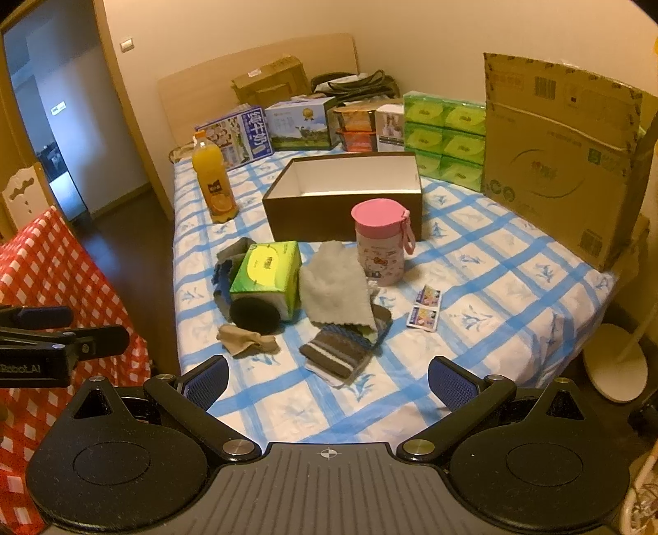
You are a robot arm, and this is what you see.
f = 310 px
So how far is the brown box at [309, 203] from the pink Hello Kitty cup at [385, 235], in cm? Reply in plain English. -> The estimated distance from the pink Hello Kitty cup at [385, 235] to the brown box at [309, 203] is 20.8 centimetres.
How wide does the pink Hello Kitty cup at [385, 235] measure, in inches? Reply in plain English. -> Side to side, the width of the pink Hello Kitty cup at [385, 235] is about 4.0 inches.
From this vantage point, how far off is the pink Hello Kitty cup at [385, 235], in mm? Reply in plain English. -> The distance between the lens and the pink Hello Kitty cup at [385, 235] is 494 millimetres.
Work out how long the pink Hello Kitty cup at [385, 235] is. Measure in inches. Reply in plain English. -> The longest side of the pink Hello Kitty cup at [385, 235] is approximately 6.2 inches.
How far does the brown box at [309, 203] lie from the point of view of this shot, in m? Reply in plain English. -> The range from the camera to the brown box at [309, 203] is 0.628 metres.
